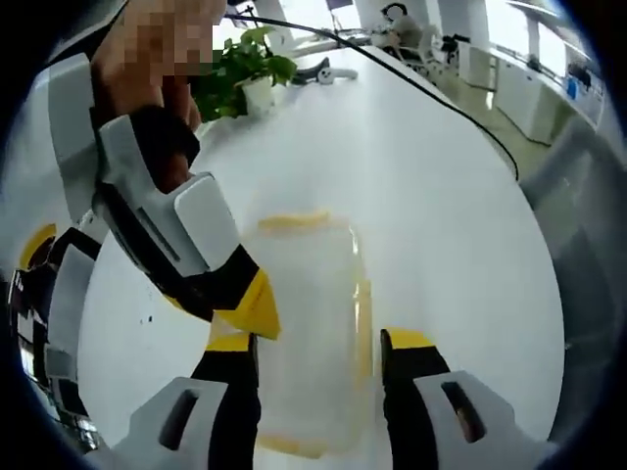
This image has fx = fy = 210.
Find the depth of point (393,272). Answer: 20.3 centimetres
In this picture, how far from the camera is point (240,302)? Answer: 7.7 centimetres
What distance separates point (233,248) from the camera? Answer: 6.8 centimetres
